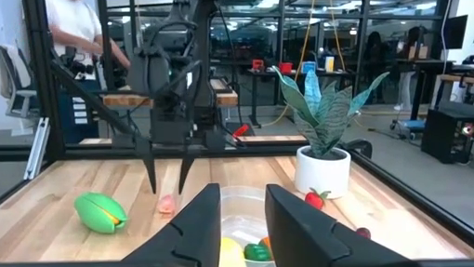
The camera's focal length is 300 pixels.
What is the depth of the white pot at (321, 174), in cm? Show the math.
True size ≈ 9.4 cm
Edges: (296, 170), (349, 174)
Size in pixels = √((349 - 296)² + (174 - 170)²) = 53 px
Depth = focal length × true size / size in pixels = 300 × 9.4 / 53 = 53.2 cm
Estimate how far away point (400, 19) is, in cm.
412.4
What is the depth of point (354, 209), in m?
0.511
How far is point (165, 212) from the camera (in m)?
0.502
